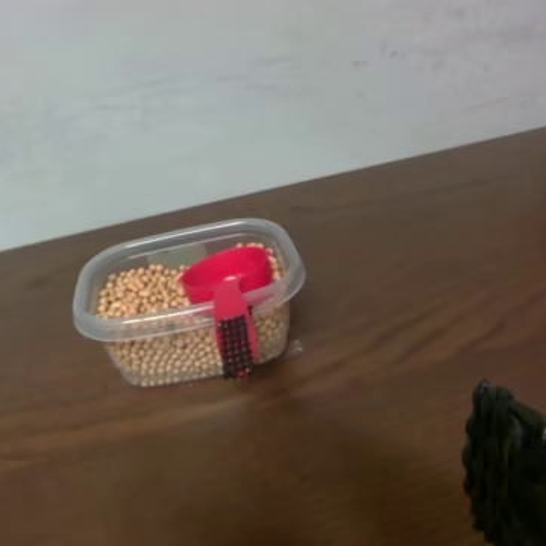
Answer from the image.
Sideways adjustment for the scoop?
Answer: Right 0.9 cm
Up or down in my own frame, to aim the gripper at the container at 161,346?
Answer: Down
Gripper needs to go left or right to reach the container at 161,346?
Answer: Left
